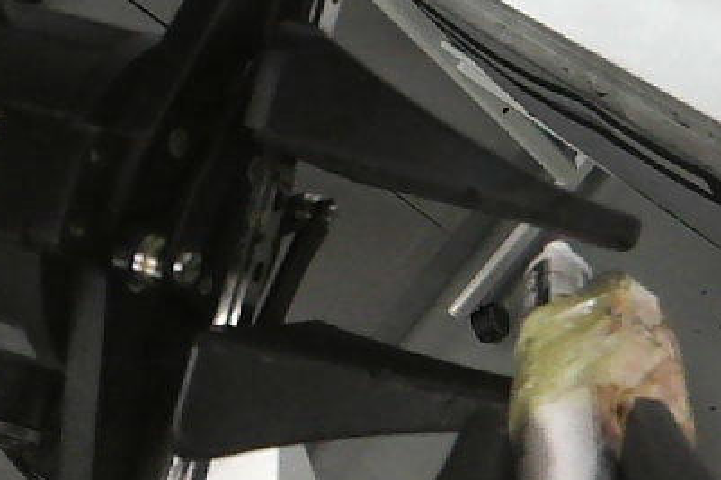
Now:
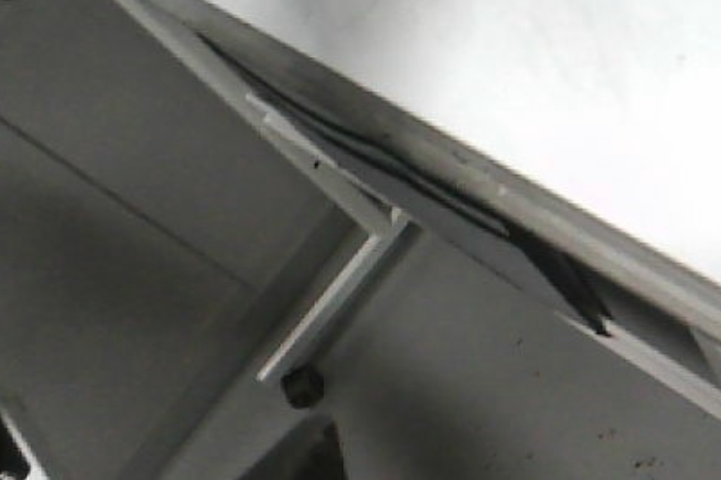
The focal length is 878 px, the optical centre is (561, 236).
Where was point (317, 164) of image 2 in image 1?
[506, 110]
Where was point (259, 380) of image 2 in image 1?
[451, 314]
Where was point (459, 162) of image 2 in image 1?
[679, 127]
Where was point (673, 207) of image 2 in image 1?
out of view
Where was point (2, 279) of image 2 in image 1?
hidden
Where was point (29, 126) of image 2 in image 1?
hidden
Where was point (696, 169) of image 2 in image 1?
out of view
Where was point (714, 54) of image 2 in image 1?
out of view
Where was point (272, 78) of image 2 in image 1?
[479, 32]
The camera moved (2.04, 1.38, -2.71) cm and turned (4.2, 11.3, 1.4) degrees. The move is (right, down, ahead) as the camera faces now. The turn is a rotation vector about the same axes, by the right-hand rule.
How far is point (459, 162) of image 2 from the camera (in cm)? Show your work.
In image 1: (679, 127)
Lens distortion: small
With the camera's turn undone = (679, 127) rotated by (-4.2, -11.3, -1.4) degrees = (503, 192)
Parallax in x = 503 - 459 = 44 px
Pixels from centre = 503 - 561 = -58 px
Depth = (focal length * move right - pixels from centre * move ahead) / parallax = (878 * 2.04 - (-58) * (-2.71)) / 44 = (1791.12 - 157.18) / 44 = 1633.94 / 44 = 37.1 cm
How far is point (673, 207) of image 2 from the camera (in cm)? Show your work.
In image 1: out of view, so can't triangulate
Estimated depth: about 29.9 cm
